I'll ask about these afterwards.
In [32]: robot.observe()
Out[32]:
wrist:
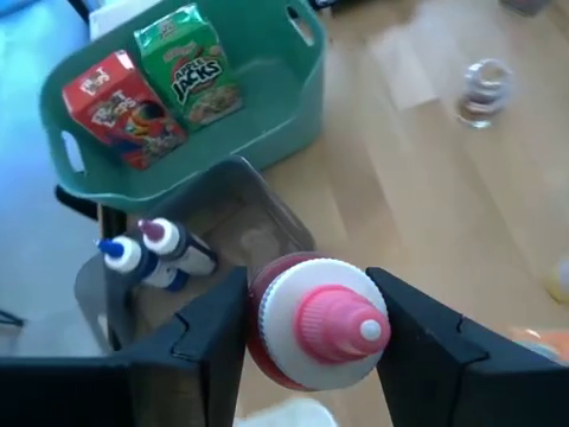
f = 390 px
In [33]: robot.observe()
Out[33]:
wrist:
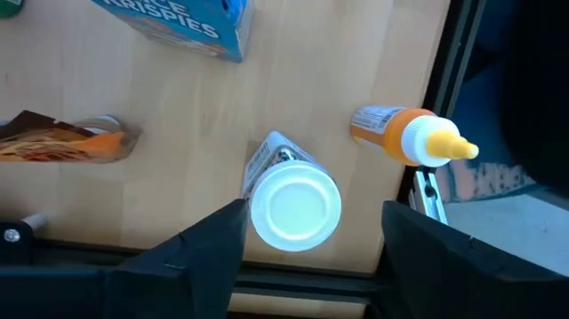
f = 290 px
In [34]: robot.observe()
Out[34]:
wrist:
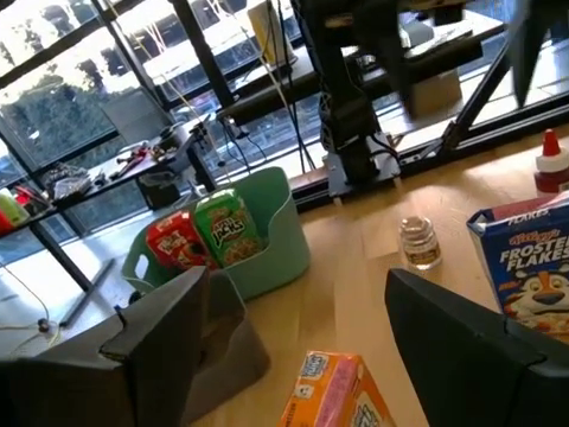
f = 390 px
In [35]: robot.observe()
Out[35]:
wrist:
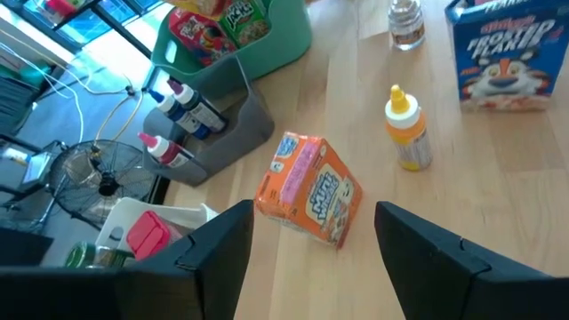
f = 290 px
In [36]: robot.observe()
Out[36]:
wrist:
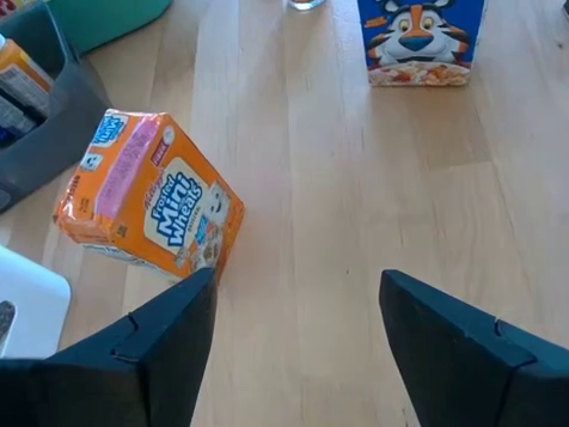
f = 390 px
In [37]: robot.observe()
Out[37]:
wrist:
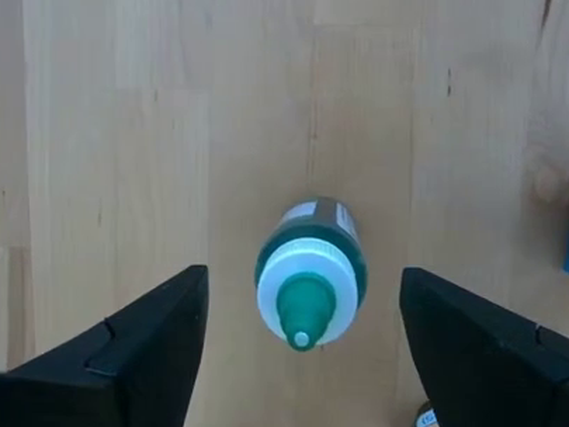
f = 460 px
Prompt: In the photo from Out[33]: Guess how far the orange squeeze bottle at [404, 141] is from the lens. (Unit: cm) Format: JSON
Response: {"result_cm": 16.2}

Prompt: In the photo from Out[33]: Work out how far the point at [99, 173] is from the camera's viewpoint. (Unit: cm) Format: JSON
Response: {"result_cm": 22.8}

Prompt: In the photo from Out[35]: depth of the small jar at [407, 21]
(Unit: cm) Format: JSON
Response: {"result_cm": 36.0}

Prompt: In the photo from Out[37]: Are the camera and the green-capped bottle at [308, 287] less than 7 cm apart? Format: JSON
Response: {"result": false}

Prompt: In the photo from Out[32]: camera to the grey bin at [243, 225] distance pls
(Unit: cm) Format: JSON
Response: {"result_cm": 41.5}

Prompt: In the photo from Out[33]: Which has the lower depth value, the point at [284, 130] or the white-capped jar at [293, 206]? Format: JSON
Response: {"result": "white-capped jar at [293, 206]"}

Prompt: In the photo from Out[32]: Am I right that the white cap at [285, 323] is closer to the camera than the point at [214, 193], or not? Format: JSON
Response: {"result": true}

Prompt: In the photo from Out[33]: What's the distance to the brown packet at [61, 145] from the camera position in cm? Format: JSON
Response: {"result_cm": 14.1}

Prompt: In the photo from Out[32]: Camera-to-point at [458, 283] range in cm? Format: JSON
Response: {"result_cm": 35.0}

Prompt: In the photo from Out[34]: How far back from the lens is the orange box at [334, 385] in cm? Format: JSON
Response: {"result_cm": 24.6}

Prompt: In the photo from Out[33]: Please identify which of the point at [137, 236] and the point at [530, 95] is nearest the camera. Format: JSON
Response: {"result": "point at [137, 236]"}

